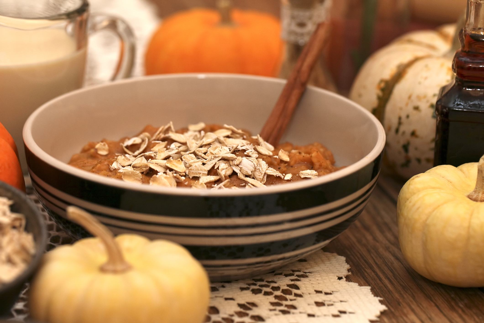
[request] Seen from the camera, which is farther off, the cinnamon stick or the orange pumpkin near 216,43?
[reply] The orange pumpkin
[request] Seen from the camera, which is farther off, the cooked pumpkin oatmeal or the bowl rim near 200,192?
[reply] The cooked pumpkin oatmeal
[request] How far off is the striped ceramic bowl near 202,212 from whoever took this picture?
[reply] 28.1 cm
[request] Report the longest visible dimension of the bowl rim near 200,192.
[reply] 13.5 cm
